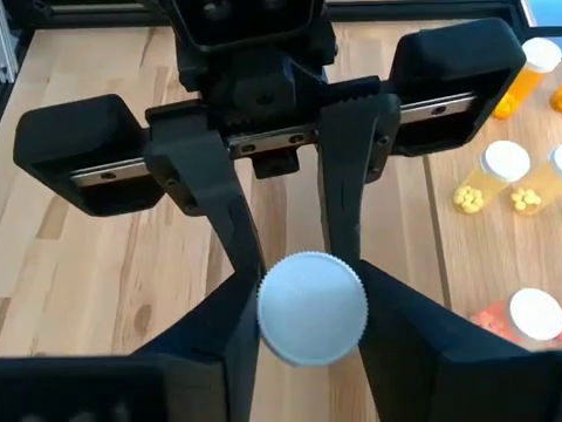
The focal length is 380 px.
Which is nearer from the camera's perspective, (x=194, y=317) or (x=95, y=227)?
(x=194, y=317)

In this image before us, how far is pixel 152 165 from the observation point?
14.3cm

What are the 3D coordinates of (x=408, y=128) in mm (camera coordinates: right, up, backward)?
(56, 37, -170)

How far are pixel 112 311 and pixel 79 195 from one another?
0.29 meters

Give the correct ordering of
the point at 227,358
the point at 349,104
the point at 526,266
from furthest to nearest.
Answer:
1. the point at 526,266
2. the point at 349,104
3. the point at 227,358

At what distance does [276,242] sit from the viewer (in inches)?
17.20

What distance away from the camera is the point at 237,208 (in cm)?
14.6

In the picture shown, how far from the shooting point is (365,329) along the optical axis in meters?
0.09

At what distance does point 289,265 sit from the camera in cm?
9.2

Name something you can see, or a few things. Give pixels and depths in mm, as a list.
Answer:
- white cap (314, 307): 89 mm

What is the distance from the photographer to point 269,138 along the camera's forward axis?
15.2cm

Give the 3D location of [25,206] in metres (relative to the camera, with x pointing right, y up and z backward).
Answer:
(-0.319, 0.005, -0.463)

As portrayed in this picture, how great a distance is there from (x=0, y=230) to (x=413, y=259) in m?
0.49

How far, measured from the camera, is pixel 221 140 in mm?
142

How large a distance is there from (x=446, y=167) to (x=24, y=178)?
0.49m

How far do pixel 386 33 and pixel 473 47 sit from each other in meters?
0.48

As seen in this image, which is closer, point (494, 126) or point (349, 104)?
point (349, 104)

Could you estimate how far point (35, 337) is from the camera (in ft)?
1.31
